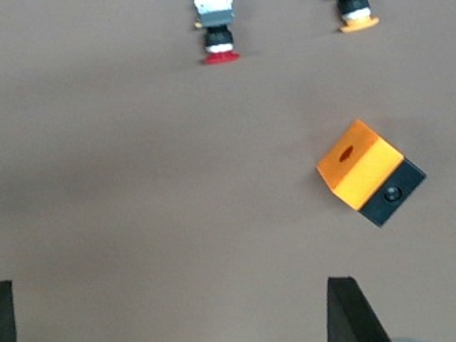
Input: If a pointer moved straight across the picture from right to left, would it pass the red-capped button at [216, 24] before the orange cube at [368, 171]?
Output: no
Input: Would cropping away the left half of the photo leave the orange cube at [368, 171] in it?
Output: yes
